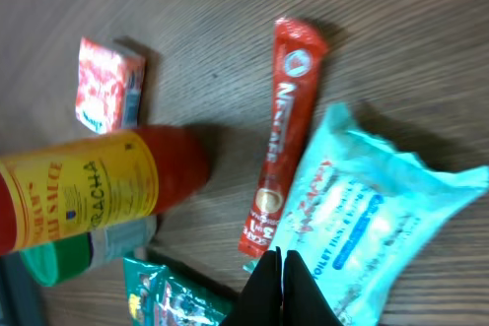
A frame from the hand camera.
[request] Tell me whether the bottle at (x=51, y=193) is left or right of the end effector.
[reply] left
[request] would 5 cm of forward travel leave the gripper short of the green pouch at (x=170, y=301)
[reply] yes
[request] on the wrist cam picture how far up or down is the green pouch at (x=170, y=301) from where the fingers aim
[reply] 15.3 cm down
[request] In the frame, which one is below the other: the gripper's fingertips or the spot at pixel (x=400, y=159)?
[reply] the gripper's fingertips
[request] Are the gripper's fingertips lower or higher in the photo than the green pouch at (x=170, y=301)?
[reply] higher
